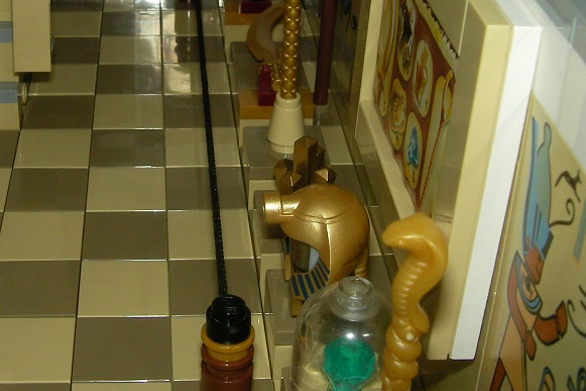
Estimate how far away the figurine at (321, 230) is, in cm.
16.1
